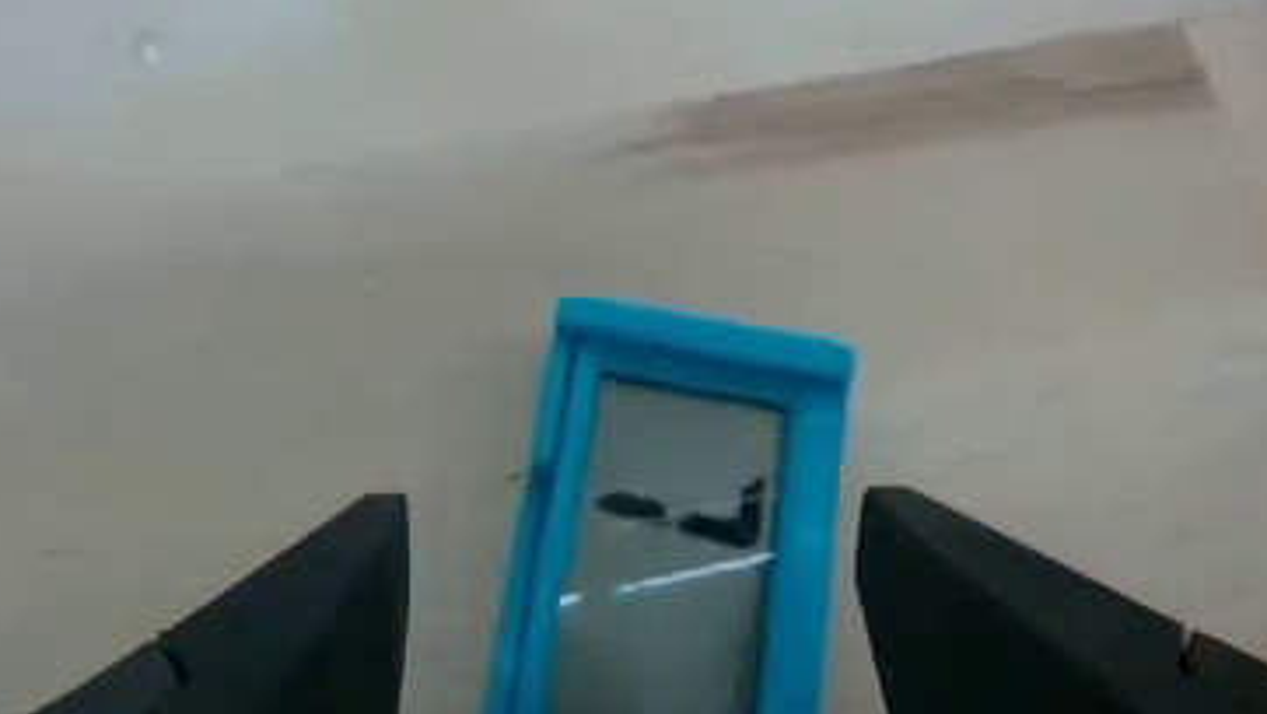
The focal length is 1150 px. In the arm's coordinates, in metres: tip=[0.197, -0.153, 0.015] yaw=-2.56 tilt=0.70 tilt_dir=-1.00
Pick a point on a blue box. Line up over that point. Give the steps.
Blue box: at (663, 607)
Going straight down, the gripper lands at: (643, 604)
Error right in the image ≈ 0.002 m
Error up in the image ≈ 0.000 m
Image right, in the arm's axes = (cos(yaw), sin(yaw)) = (cos(-2.56), sin(-2.56)) = (-0.836, -0.549)
Image up, in the arm's axes = (-sin(yaw), cos(yaw)) = (0.549, -0.836)
Move = error right × image right + error up × image up = 0.002 × (-0.836, -0.549) + 0.000 × (0.549, -0.836) = (-0.002, -0.001) m
New position = tip + move = (0.197, -0.153) + (-0.002, -0.001) = (0.195, -0.154) m
Distance to move = √((-0.002)² + (-0.001)²) = 0.002 m
Lined up to begin with (within 0.02 m)? 0.002 < 0.02, so yes
